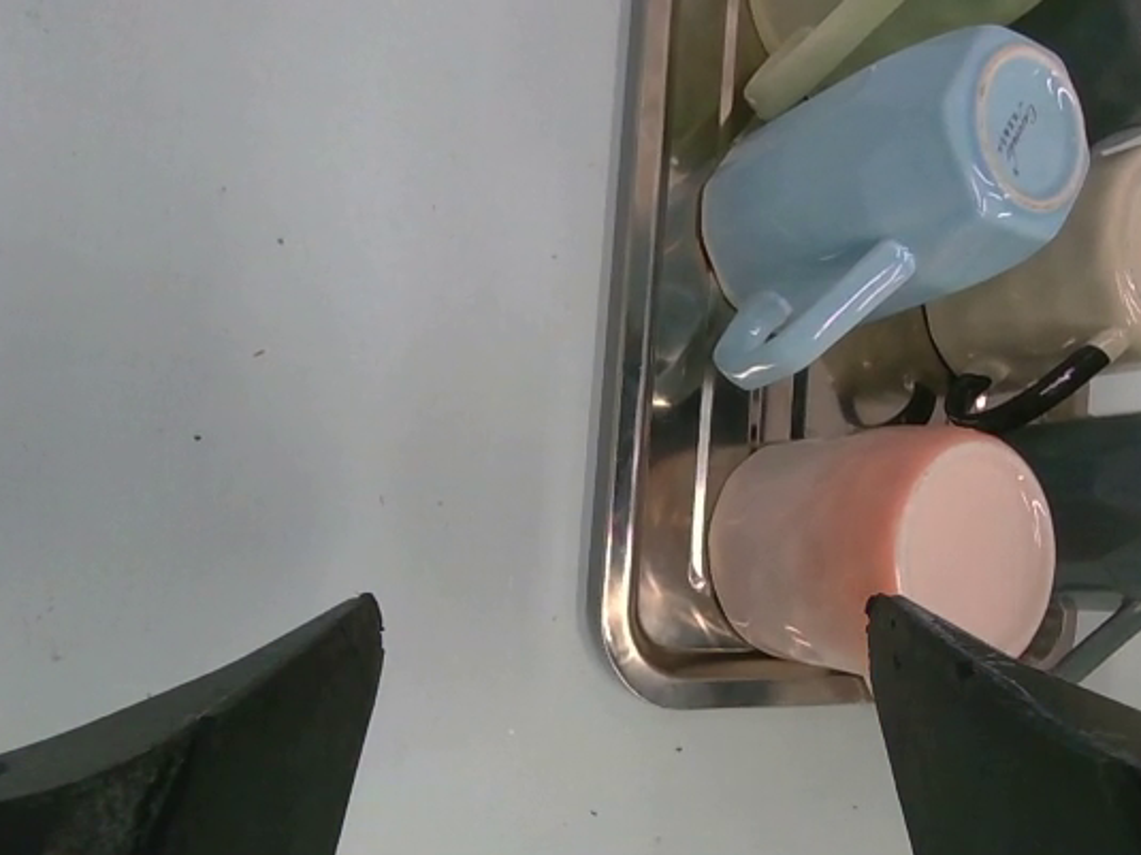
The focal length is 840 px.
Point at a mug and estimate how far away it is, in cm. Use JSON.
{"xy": [933, 169], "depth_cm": 23.1}
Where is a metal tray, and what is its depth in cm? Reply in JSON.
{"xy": [681, 427], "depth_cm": 31.1}
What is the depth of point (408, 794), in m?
0.267
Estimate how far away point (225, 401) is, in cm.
24.1
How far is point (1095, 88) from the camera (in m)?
0.324
